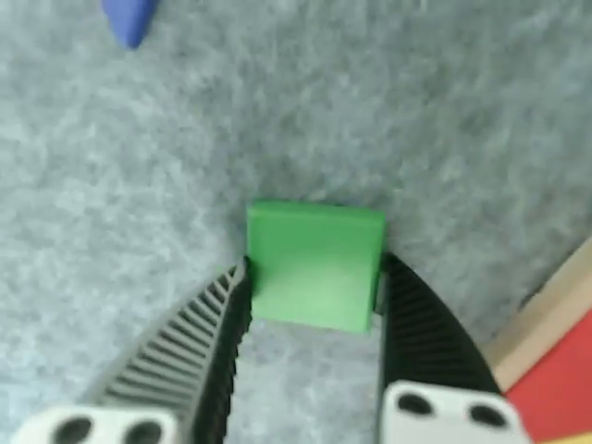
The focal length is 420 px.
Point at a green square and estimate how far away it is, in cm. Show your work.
Position in the image: (313, 253)
Endpoints: (249, 256), (377, 272)
Size in the image = √((377 − 249)² + (272 − 256)²) = 129 px
Actual size ≈ 3.5 cm
Distance = focal length × actual size / size in the image = 420 × 3.5 / 129 = 11.4 cm
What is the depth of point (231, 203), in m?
0.113
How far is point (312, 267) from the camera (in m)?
0.113
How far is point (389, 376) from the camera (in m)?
0.082
